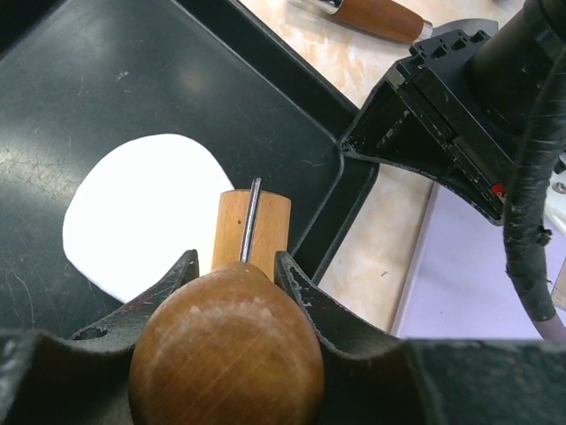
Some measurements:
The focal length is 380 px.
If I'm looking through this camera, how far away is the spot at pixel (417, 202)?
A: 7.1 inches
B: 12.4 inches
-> B
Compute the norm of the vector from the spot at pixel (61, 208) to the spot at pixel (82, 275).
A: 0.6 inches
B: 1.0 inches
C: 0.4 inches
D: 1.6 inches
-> D
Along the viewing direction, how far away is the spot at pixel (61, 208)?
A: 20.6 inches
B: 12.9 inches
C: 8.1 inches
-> C
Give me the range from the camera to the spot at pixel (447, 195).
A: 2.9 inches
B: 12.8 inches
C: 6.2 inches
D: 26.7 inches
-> B
